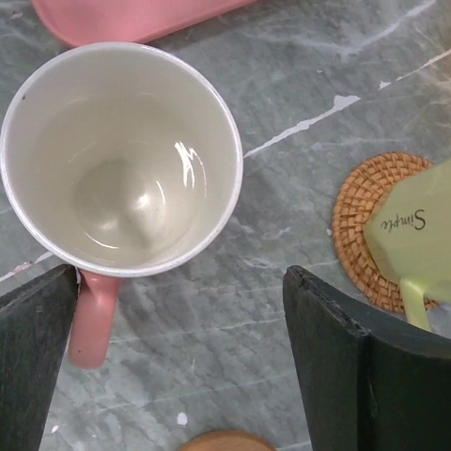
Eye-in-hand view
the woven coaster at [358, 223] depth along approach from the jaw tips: 0.088 meters.
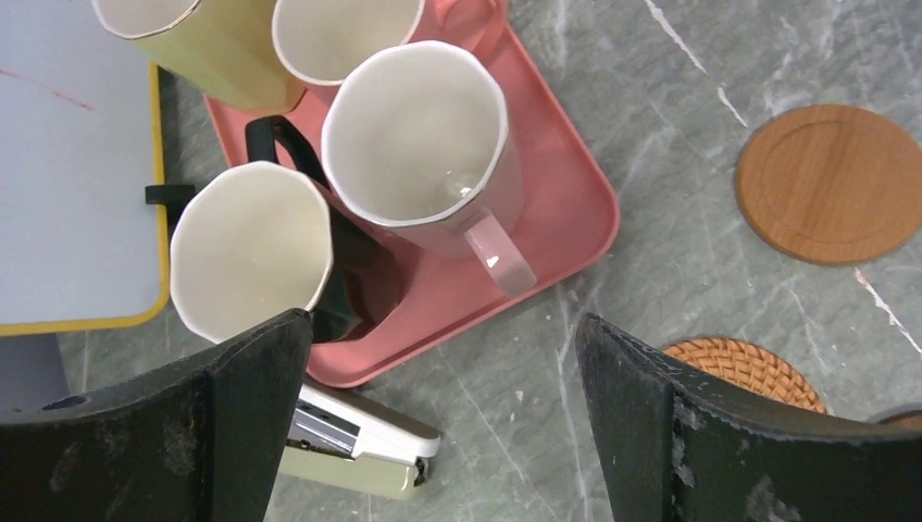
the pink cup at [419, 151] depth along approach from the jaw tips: 0.129 meters.
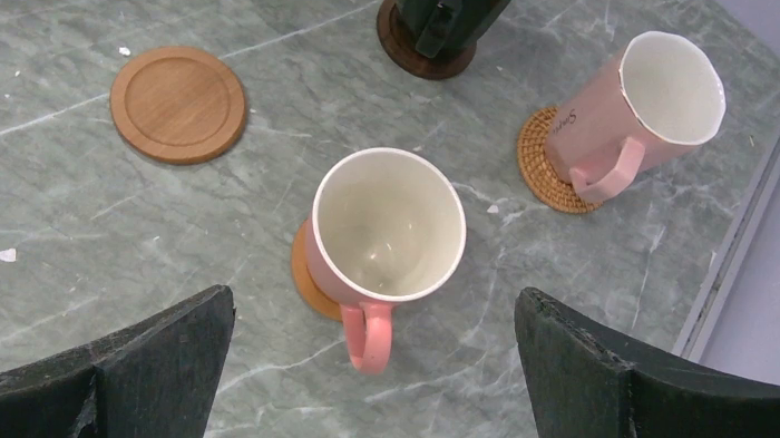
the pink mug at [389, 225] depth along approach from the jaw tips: 0.136 meters.
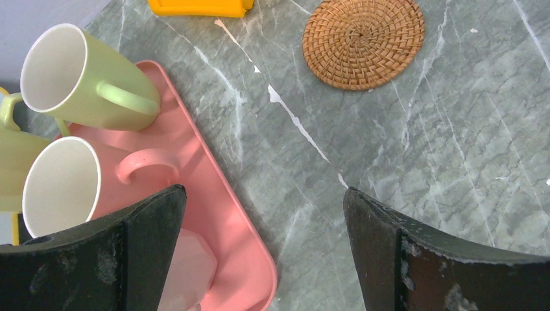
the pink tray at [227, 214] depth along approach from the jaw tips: 0.046 meters.
